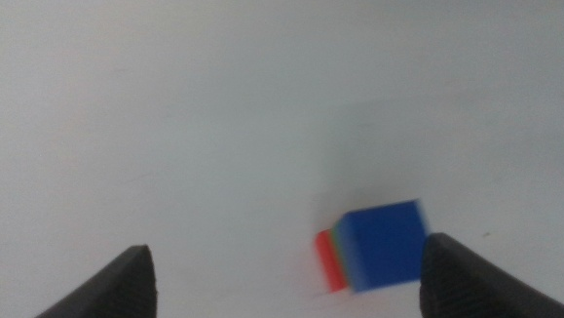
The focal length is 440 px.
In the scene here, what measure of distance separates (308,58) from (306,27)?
0.137ft

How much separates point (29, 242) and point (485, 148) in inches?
18.51

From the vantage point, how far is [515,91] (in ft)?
1.58

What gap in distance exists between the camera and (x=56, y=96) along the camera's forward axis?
1.622 feet

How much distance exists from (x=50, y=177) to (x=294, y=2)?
13.28 inches

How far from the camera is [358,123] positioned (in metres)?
0.47

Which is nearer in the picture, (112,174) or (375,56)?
(112,174)

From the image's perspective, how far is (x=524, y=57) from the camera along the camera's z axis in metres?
0.50

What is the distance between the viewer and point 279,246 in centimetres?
42.8

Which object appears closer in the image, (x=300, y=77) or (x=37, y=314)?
(x=37, y=314)

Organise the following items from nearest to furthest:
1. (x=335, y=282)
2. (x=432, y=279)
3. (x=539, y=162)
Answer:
(x=432, y=279) → (x=335, y=282) → (x=539, y=162)

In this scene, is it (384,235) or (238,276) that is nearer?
(384,235)

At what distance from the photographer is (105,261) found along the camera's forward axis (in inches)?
16.87

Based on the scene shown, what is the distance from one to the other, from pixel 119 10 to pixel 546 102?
0.50 meters

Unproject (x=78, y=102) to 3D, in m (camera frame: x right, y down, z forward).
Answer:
(-0.224, -0.062, 0.491)

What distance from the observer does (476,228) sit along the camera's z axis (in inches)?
16.95

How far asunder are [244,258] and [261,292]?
0.116 feet

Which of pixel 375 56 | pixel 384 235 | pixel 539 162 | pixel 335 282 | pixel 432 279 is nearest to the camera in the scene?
pixel 432 279

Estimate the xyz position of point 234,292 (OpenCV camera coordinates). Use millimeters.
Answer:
(-45, 125, 414)

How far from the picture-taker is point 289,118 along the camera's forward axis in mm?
478

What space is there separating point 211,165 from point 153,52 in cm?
15.9

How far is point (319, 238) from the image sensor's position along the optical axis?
429 mm

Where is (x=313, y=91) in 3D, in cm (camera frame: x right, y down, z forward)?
(3.5, -7.5, 49.0)
